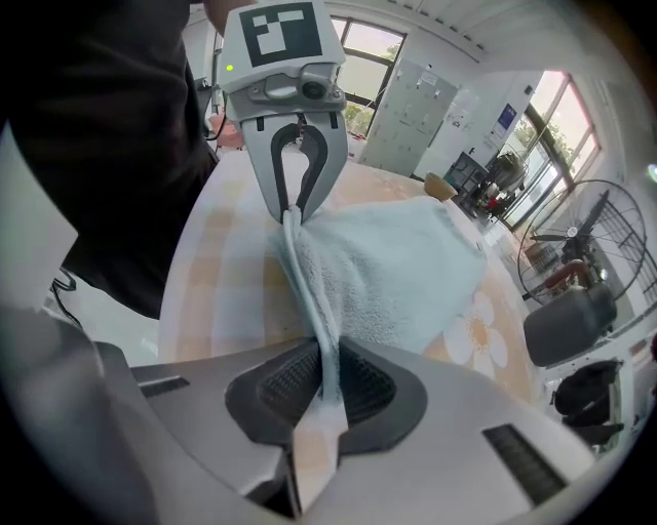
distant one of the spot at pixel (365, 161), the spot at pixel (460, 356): spot at pixel (365, 161)
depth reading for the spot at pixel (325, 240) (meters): 0.143
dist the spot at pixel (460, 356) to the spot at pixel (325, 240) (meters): 0.206
